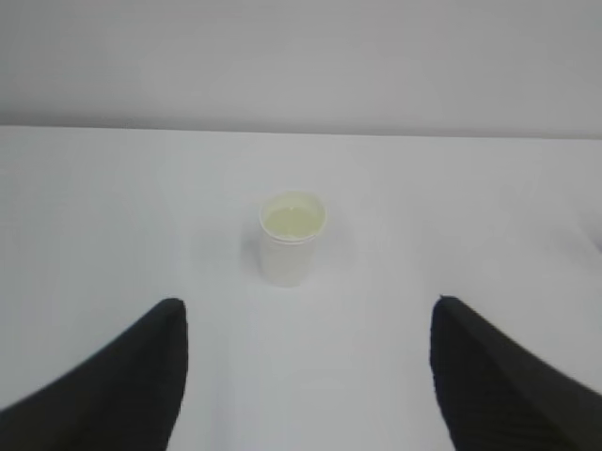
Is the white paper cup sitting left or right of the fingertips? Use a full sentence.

The lateral correction needed for the white paper cup is to the left.

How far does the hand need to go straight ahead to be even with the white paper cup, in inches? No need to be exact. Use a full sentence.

Along where the gripper points, the separation between its tips and the white paper cup is 12 in.

